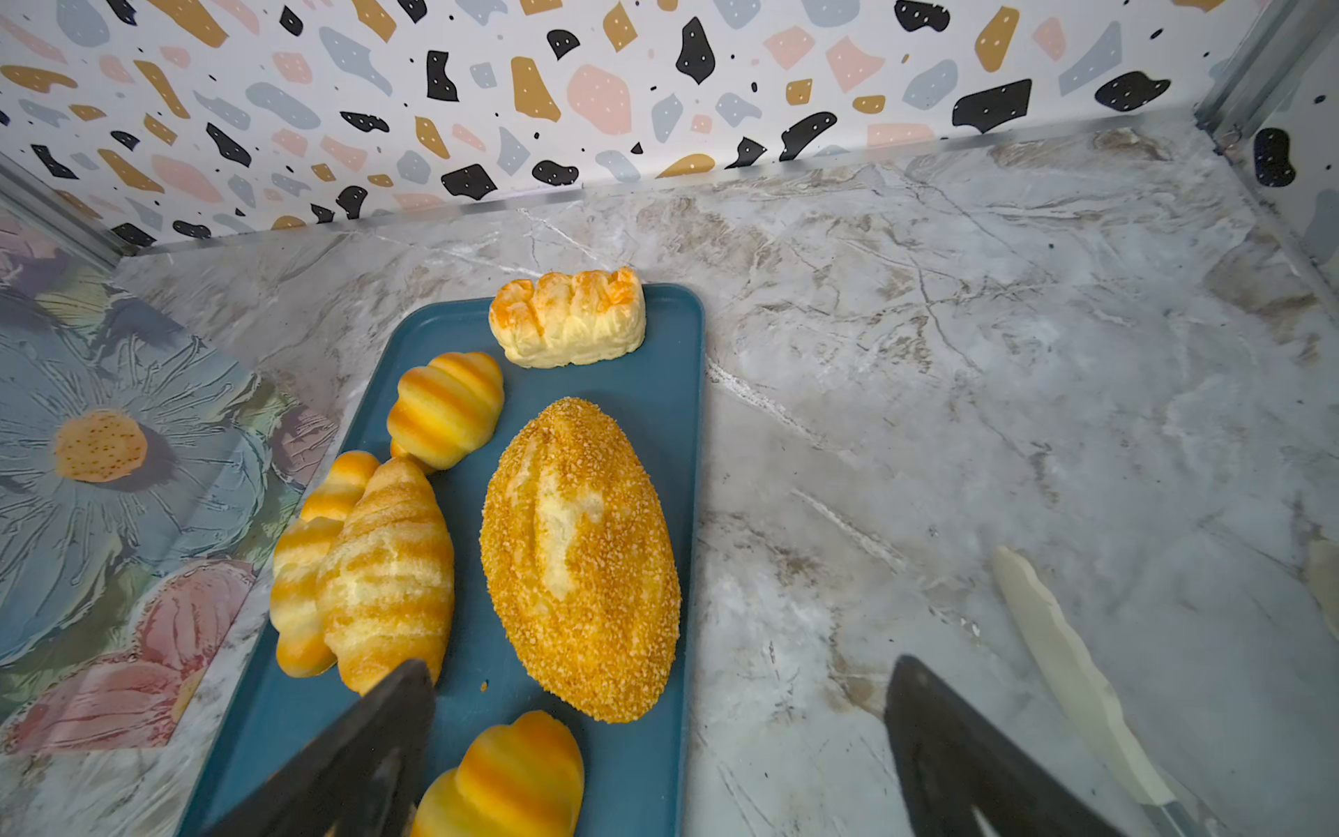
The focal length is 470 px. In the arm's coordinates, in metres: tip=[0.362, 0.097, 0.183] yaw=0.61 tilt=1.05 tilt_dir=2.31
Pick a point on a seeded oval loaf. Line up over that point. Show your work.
Seeded oval loaf: at (579, 557)
Spot straight below the gripper: (733, 717)
Gap right in the image ≈ -0.064 m
Gap up in the image ≈ 0.059 m
Image right, in the arm's axes = (cos(yaw), sin(yaw)) = (cos(0.61), sin(0.61)) = (0.820, 0.573)
Image up, in the arm's axes = (-sin(yaw), cos(yaw)) = (-0.573, 0.820)
Move = gap right × image right + gap up × image up = -0.064 × (0.820, 0.573) + 0.059 × (-0.573, 0.820) = (-0.086, 0.012) m
Goal = tip + move = (0.362, 0.097) + (-0.086, 0.012) = (0.276, 0.109) m
Distance to move = √((-0.086)² + 0.012²) = 0.087 m
Lined up before the move (within 0.02 m)? 0.087 ≥ 0.02, so no
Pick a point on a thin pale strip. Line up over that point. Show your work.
Thin pale strip: at (1065, 665)
Spot straight below the gripper: (733, 717)
Gap right in the image ≈ 0.140 m
Gap up in the image ≈ 0.018 m
Image right, in the arm's axes = (cos(yaw), sin(yaw)) = (cos(0.61), sin(0.61)) = (0.820, 0.573)
Image up, in the arm's axes = (-sin(yaw), cos(yaw)) = (-0.573, 0.820)
Move = gap right × image right + gap up × image up = 0.140 × (0.820, 0.573) + 0.018 × (-0.573, 0.820) = (0.104, 0.095) m
Goal = tip + move = (0.362, 0.097) + (0.104, 0.095) = (0.466, 0.192) m
Distance to move = √(0.104² + 0.095²) = 0.141 m
Lined up before the move (within 0.02 m)? 0.141 ≥ 0.02, so no
